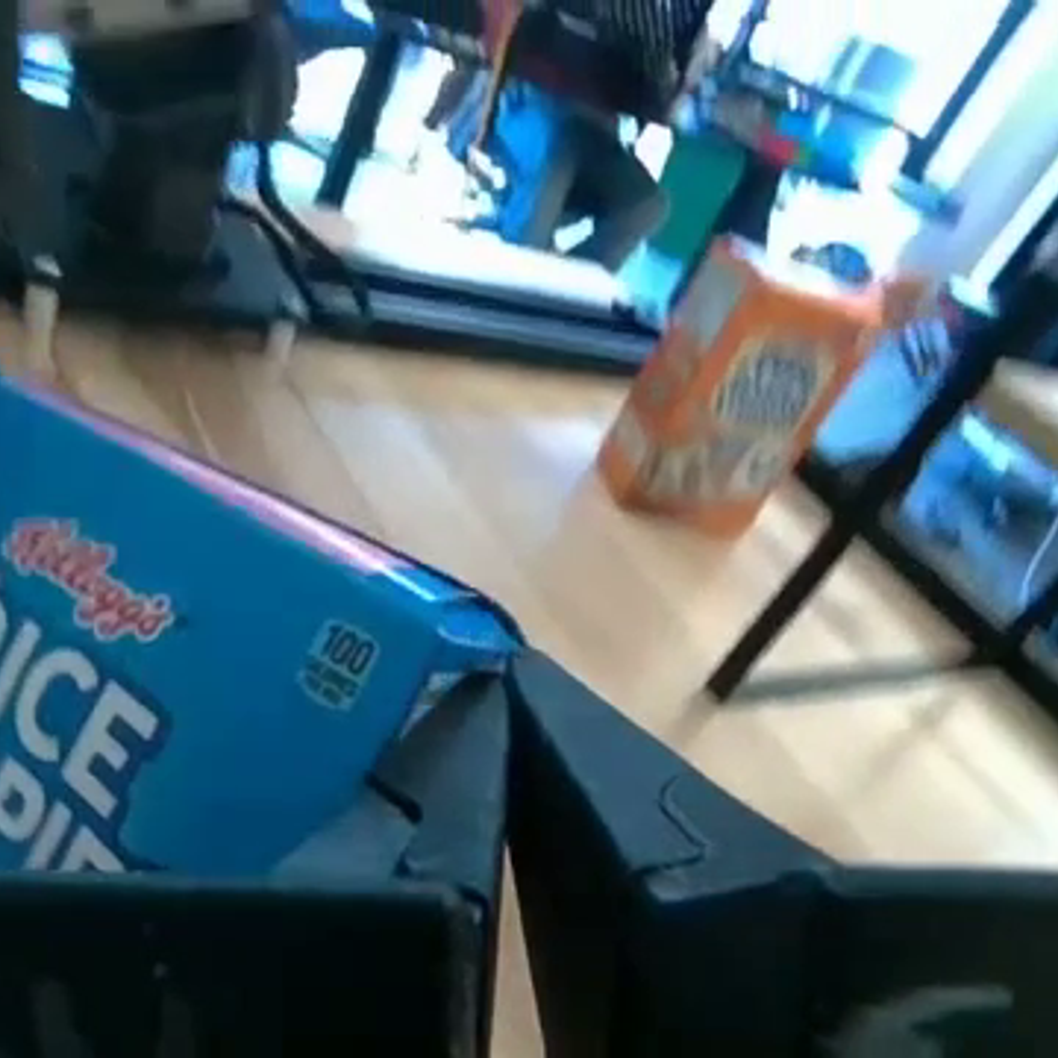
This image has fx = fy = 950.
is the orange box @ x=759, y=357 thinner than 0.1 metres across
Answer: yes
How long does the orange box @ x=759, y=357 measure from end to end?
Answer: Best guess, 0.124 metres.
